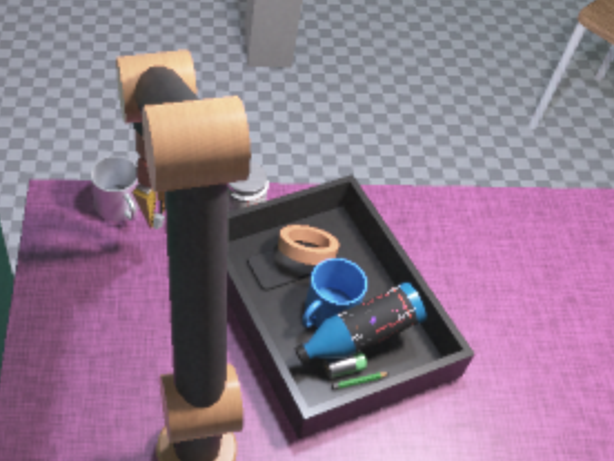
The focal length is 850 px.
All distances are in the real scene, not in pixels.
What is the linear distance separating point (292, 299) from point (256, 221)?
0.517 feet

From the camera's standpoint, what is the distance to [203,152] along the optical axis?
0.86m

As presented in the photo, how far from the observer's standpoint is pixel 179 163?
85.3 cm

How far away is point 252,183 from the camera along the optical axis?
4.913 ft

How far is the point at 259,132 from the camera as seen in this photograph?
2.80 metres

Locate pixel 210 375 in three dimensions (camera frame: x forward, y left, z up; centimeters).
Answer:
(107.2, 12.3, -18.3)

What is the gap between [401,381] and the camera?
4.383 feet

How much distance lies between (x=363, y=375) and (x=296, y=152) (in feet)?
4.73

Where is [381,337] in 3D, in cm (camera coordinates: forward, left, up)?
(137.2, -11.5, -16.9)

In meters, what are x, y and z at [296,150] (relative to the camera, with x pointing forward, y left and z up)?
(2.772, 0.036, 0.259)

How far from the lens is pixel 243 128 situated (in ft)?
2.85

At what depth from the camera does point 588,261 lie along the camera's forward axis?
5.348 ft

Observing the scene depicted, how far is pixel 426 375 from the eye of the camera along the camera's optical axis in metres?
1.36

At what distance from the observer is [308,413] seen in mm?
1280

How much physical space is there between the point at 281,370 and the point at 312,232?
0.31 meters
